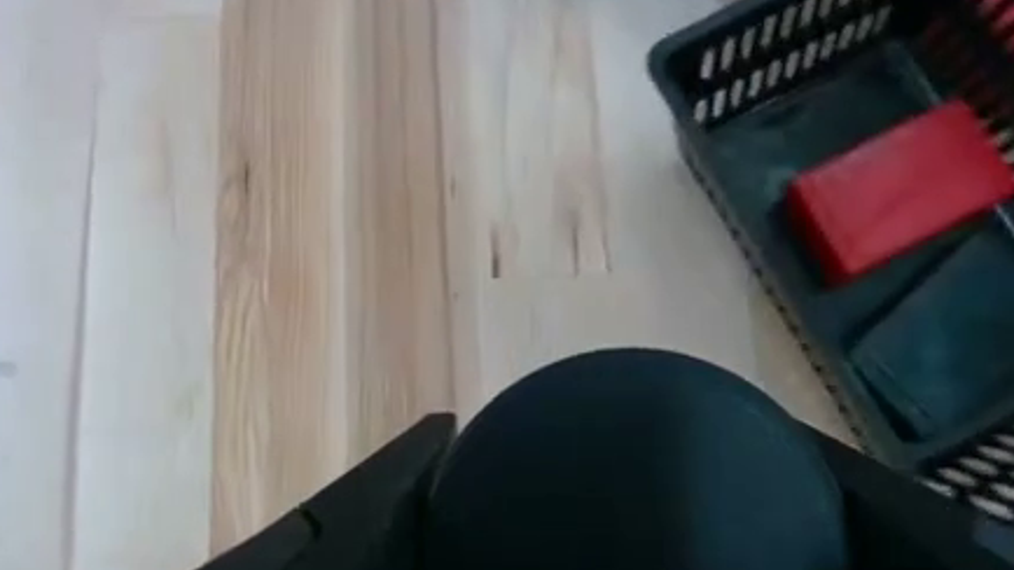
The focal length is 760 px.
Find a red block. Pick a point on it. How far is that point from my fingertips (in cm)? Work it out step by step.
Where the fingertips would meet: at (614, 449), depth ≈ 10.9 cm
Red block: at (926, 176), depth ≈ 23.3 cm
Ahead = object depth - fingertip depth = 23.3 - 10.9 = 12.4 cm
Right of the fingertips ≈ 10.8 cm
Down from the fingertips ≈ -6.3 cm
Straight-line distance = sqrt(ahead^2 + right^2 + down^2) = sqrt(12.4^2 + 10.8^2 + (-6.3)^2) = 17.6 cm
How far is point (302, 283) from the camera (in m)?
0.251
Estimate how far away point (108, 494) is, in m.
0.239
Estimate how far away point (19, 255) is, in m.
0.254
